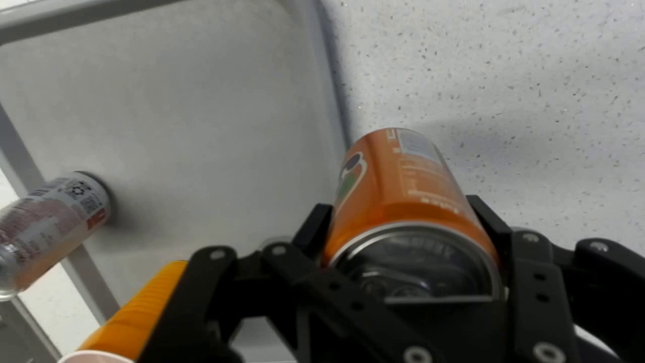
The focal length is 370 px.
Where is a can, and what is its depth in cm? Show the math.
Location: (52, 218)
Opposite edges: (17, 201), (63, 257)
Span in pixels = sqrt((63 - 17)**2 + (257 - 201)**2) = 72 px
Physical span ~ 5.4 cm
Distance = focal length * physical span / span in pixels = 370 * 5.4 / 72 = 27.8 cm
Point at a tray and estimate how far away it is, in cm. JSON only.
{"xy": [167, 95], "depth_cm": 29.6}
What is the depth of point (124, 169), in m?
0.331
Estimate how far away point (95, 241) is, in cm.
37.4
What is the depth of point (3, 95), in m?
0.311
